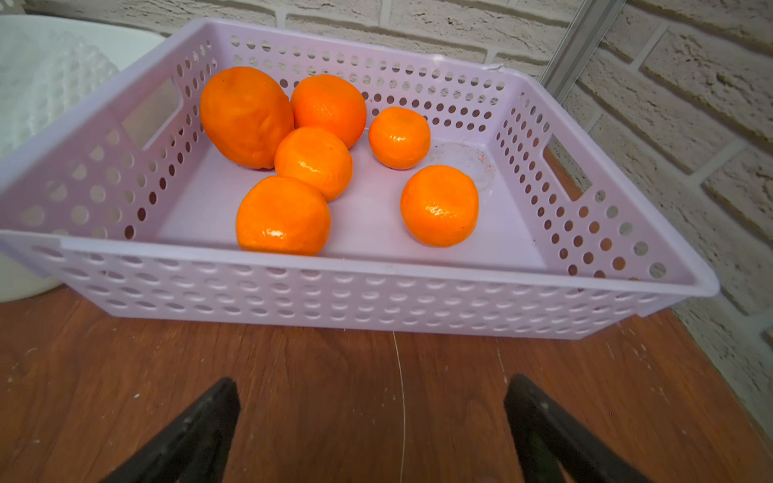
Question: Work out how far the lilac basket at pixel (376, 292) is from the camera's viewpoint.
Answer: 0.121 metres

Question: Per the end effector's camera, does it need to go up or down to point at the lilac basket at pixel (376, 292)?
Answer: up

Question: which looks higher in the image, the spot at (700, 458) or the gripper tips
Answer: the gripper tips

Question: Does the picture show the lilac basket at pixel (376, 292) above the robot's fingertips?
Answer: yes

